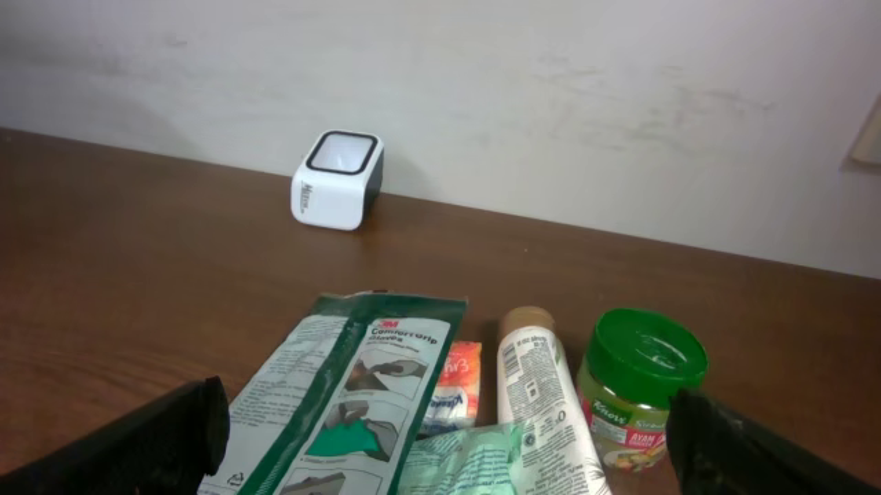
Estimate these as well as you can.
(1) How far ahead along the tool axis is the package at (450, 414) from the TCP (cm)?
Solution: 14.1 cm from the fingertips.
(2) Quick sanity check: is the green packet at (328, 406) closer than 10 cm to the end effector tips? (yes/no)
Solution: No
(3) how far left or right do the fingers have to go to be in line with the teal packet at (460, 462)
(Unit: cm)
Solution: 1.2 cm right, approximately.
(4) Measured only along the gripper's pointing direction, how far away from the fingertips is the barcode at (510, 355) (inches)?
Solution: About 7.3 in.
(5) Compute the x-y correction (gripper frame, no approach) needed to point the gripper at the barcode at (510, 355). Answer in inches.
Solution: Move 2.0 in right and 5.1 in down.
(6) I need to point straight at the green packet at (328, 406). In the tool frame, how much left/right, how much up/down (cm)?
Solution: Shift 6.8 cm left and 13.5 cm down.
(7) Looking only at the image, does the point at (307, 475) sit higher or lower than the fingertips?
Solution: In the image, the point at (307, 475) appears lower than the fingertips.
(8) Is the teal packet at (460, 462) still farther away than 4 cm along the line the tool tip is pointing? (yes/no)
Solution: Yes
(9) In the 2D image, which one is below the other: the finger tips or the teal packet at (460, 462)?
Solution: The teal packet at (460, 462) appears below the finger tips in the 2D image.
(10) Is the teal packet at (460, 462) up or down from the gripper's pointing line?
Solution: Go down.
